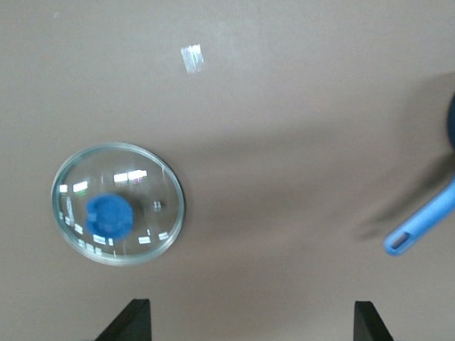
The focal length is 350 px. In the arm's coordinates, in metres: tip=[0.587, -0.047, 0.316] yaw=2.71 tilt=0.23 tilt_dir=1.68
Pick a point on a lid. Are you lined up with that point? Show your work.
Lid: at (119, 204)
Where the gripper would land: (240, 156)
Offset right in the image ≈ -0.150 m
Offset up in the image ≈ -0.043 m
Image right, in the arm's axes = (cos(yaw), sin(yaw)) = (cos(2.71), sin(2.71)) = (-0.908, 0.418)
Image up, in the arm's axes = (-sin(yaw), cos(yaw)) = (-0.418, -0.908)
Move = offset right · image right + offset up · image up = -0.150 · (-0.908, 0.418) + (-0.043) · (-0.418, -0.908) = (0.154, -0.024) m
Goal = tip + move = (0.587, -0.047) + (0.154, -0.024) = (0.741, -0.071) m
Length of the move = √(0.154² + (-0.024)²) = 0.156 m
Lined up (within 0.02 m)? 0.156 ≥ 0.02, so no
